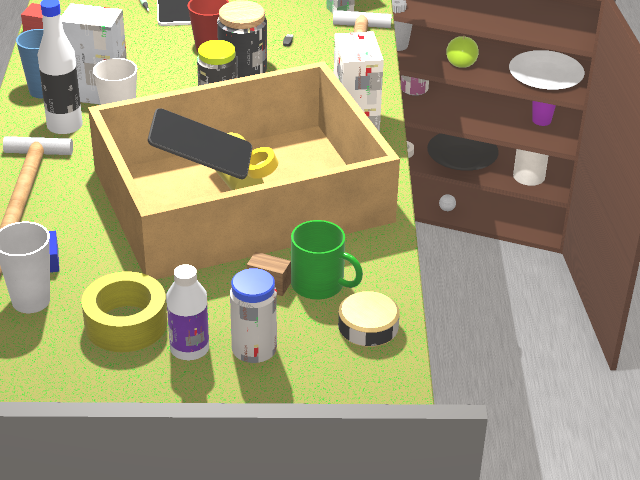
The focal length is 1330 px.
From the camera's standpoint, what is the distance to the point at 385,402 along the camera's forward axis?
176.4 cm

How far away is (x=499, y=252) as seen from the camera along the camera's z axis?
3.508 m

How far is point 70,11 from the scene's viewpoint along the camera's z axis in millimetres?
2250

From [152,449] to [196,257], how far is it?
61.6 cm

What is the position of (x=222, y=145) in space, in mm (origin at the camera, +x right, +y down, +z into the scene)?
(-148, -144, 2029)

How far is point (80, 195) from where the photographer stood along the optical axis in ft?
6.918

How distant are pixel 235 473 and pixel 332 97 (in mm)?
918

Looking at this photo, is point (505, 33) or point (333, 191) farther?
point (505, 33)

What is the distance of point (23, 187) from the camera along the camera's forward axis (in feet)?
6.830

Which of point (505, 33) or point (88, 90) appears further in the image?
point (505, 33)

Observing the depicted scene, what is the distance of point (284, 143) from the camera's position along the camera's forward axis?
222.7 centimetres

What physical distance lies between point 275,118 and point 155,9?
49.6cm

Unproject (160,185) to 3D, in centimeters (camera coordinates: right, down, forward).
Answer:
(-25.5, -8.7, 212.8)

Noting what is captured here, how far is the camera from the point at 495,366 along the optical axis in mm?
3171

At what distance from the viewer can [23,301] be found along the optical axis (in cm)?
187.2

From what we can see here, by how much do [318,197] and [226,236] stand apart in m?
0.149

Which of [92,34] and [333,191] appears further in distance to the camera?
[92,34]
